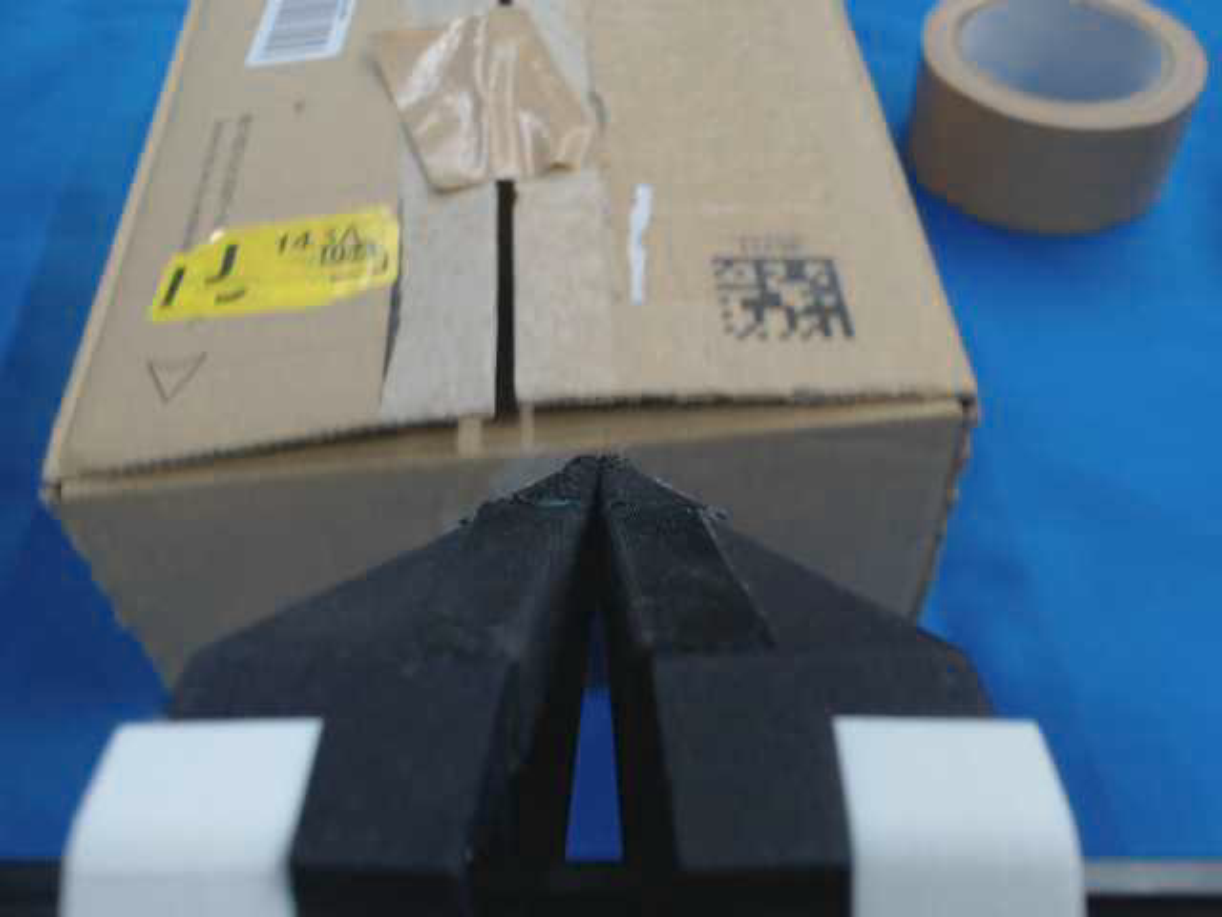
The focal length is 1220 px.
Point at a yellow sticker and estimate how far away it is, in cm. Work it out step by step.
Pixel: (294, 266)
Edges: (160, 284), (397, 250)
Span in the image = sqrt((397 - 160)**2 + (284 - 250)**2) = 239 px
Actual span ~ 5.6 cm
Depth = focal length * actual span / span in the image = 1220 * 5.6 / 239 = 28.6 cm
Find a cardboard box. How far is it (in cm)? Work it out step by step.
Pixel: (711, 304)
Edges: (81, 347), (934, 275)
Span in the image = sqrt((934 - 81)**2 + (347 - 275)**2) = 856 px
Actual span ~ 19.2 cm
Depth = focal length * actual span / span in the image = 1220 * 19.2 / 856 = 27.4 cm
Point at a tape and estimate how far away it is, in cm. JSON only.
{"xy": [1083, 71], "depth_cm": 47.0}
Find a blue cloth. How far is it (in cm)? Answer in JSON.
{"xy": [1079, 583], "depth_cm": 33.7}
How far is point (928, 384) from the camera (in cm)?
25.2
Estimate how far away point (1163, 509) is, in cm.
35.3
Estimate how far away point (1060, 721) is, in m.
0.31
